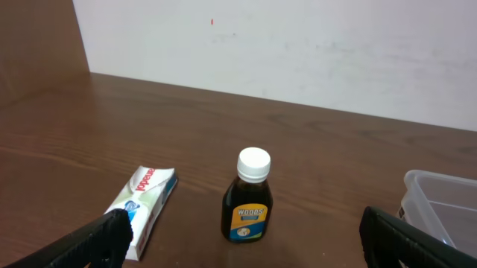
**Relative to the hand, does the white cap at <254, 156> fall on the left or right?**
right

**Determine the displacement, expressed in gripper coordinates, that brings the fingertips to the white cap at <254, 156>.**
Right 0.013 m, down 0.043 m, forward 0.119 m.

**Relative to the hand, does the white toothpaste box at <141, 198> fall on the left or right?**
left

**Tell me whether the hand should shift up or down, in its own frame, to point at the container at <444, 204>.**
Down.

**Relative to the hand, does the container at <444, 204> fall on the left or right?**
right

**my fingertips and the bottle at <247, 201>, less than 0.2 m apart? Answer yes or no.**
Yes.

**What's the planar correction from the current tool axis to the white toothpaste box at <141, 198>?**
Left 0.110 m, down 0.110 m.

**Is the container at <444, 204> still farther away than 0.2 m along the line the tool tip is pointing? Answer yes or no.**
No.

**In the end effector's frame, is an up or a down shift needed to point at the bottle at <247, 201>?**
Down.

